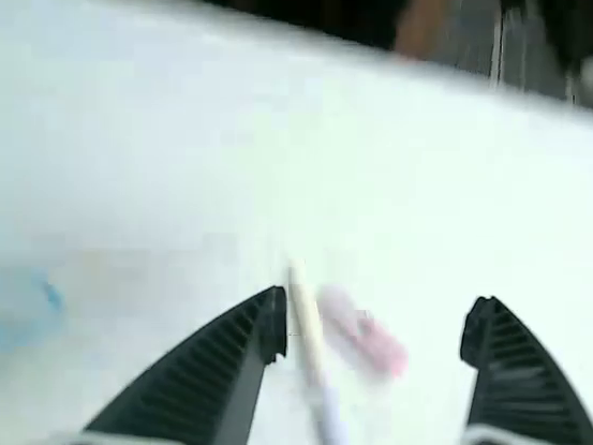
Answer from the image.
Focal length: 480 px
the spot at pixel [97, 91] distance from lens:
0.358 metres
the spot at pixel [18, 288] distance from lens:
0.278 metres
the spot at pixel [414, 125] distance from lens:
0.372 metres
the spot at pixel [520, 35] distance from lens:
1.581 metres
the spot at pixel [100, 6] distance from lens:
0.404 metres
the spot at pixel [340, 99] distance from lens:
0.378 metres
